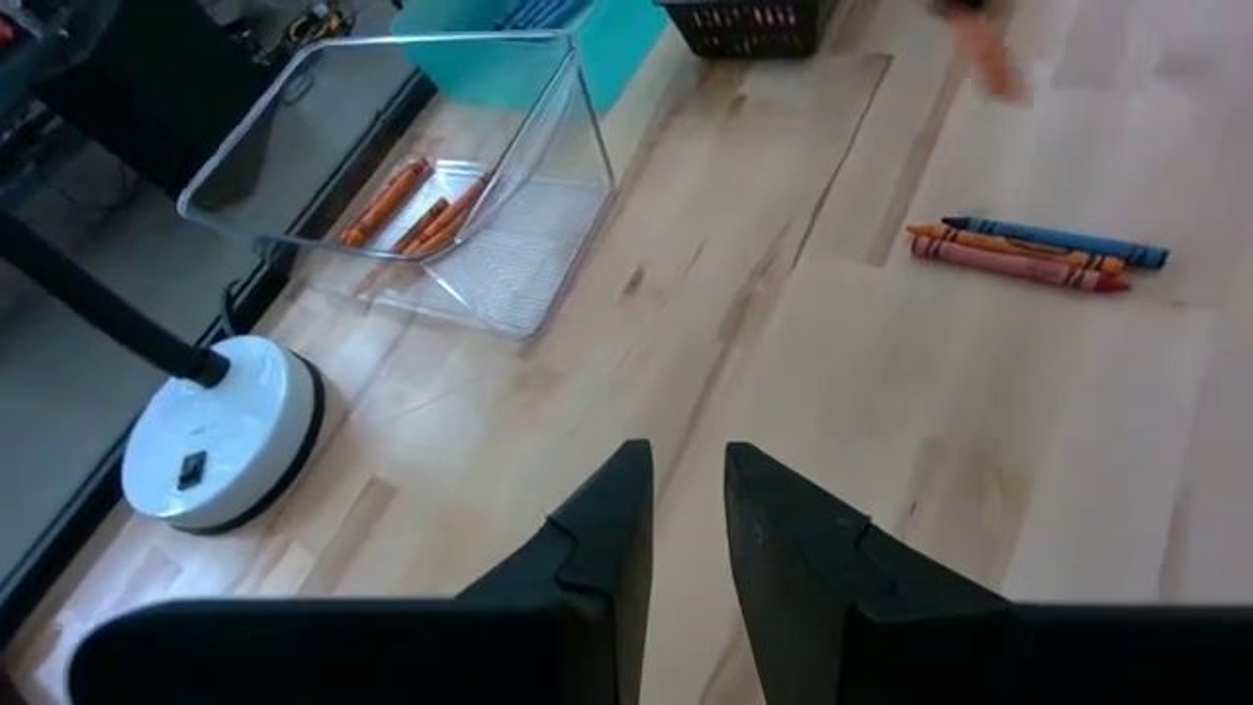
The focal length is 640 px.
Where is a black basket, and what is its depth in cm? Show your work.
Location: (733, 30)
Edges: (678, 29), (823, 29)
Span in pixels = 823 − 678 = 145 px
Real span ≈ 9.3 cm
Distance = focal length × real span / span in pixels = 640 × 9.3 / 145 = 41.0 cm
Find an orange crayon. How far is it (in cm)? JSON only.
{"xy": [1064, 255], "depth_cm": 28.6}
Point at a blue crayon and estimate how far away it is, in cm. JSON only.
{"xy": [1142, 255], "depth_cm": 27.4}
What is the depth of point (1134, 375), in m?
0.26
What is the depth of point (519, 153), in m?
0.30
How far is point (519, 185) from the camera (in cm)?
29.8
